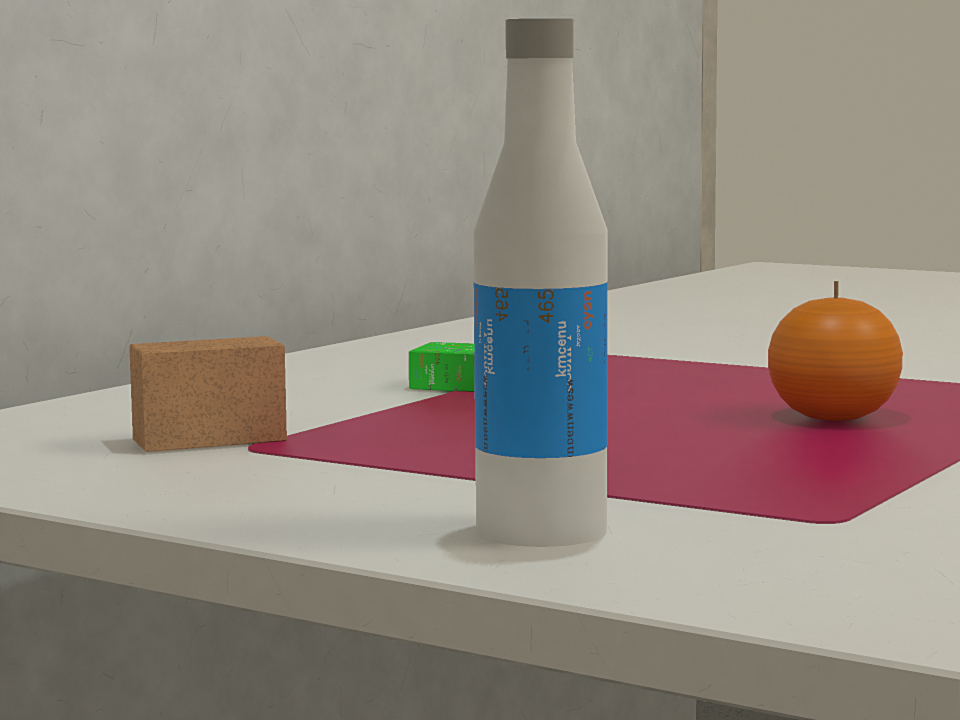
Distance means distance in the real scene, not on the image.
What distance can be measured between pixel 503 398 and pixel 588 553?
7.7cm

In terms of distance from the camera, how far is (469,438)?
108.7cm

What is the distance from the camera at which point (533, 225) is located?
82.3cm

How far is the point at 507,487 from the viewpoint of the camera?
84.3cm

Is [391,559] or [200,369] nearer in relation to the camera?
[391,559]

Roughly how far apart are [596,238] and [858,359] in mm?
312

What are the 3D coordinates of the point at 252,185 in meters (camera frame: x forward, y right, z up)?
(1.498, -0.179, 0.137)

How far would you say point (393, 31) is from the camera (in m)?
1.636

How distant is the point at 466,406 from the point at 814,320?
0.227m

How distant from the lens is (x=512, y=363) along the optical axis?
0.834 m

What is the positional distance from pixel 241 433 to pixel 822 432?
33.3 centimetres

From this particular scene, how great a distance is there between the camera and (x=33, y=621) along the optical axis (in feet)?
4.395

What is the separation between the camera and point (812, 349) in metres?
1.098

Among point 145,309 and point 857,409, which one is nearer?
point 857,409

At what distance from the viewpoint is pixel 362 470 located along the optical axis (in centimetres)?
100.8

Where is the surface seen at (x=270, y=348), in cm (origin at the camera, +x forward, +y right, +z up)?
(107.2, -11.8, 0.6)

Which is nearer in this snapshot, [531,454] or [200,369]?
[531,454]
